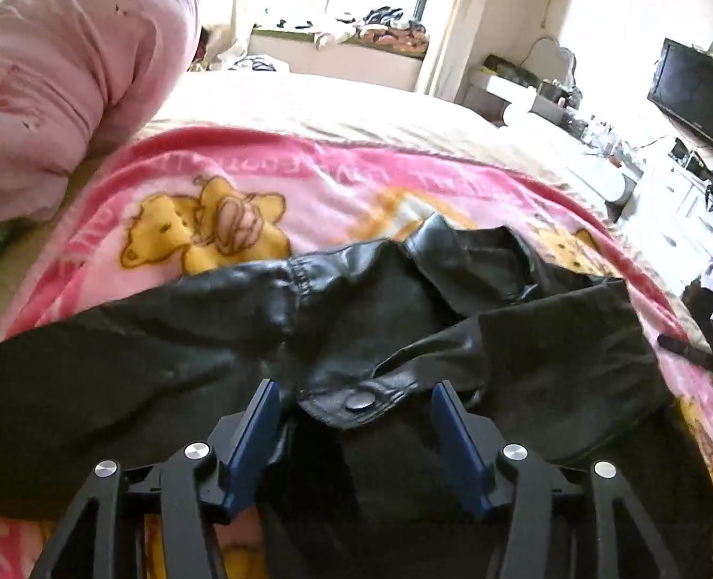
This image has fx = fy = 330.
(1) Please identify which of the spot at x=614, y=208 and the spot at x=622, y=316 is nearest the camera. Answer in JSON.
Solution: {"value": "spot at x=622, y=316"}
(2) Distance from camera: which is greater, the spot at x=528, y=64 or the spot at x=101, y=187? Answer in JSON.
Solution: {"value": "spot at x=528, y=64"}
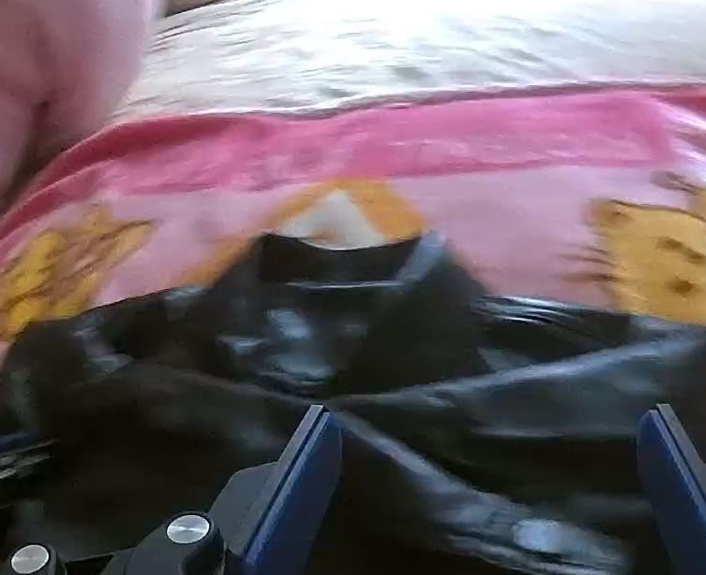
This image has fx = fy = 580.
(3) Please identify which of the spot at x=354, y=157 and the spot at x=403, y=475 is nearest the camera. Answer in JSON.
Solution: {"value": "spot at x=403, y=475"}
(4) Distance from camera: which is greater, the spot at x=159, y=275 or the spot at x=698, y=7? Answer in JSON.
Solution: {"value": "spot at x=698, y=7"}
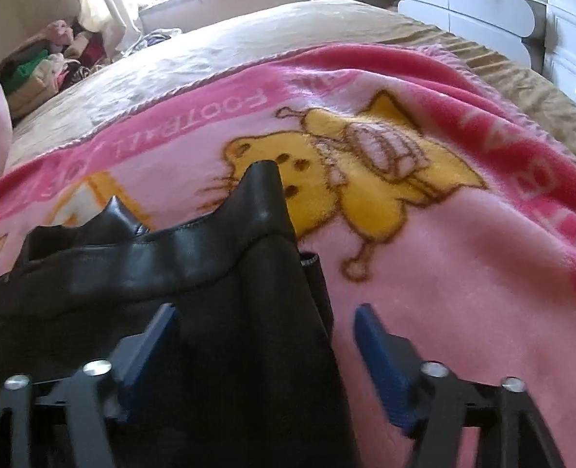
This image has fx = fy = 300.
(5) Please identify which of the spot at x=448, y=150 and the spot at x=179, y=452 is nearest the camera. Answer in JSON.
Solution: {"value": "spot at x=179, y=452"}
(6) Distance from camera: which is greater, the spot at x=206, y=37 or the spot at x=369, y=324? Answer in JSON.
Solution: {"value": "spot at x=206, y=37"}
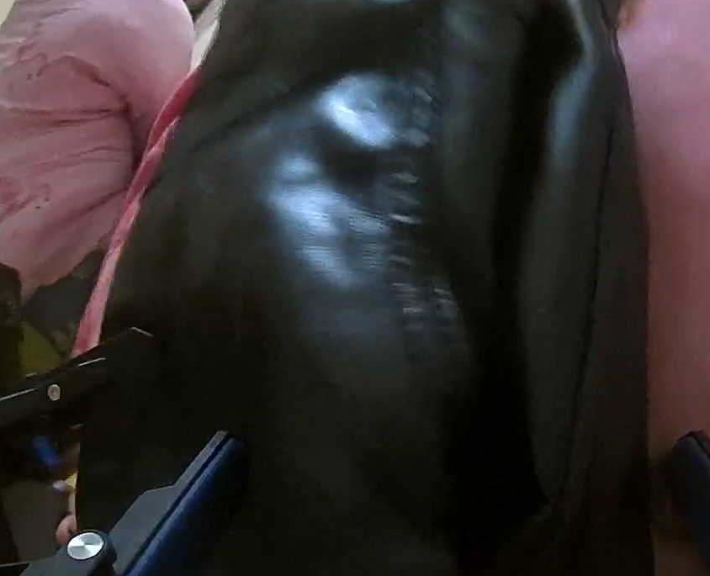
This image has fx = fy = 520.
(7) Please identify which of the spot at x=455, y=483 and the spot at x=58, y=288 is nearest the camera. Answer in JSON.
Solution: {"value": "spot at x=455, y=483"}
(8) Distance from camera: which is greater, the spot at x=368, y=90 or the spot at x=551, y=526? Answer in JSON.
Solution: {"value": "spot at x=368, y=90"}
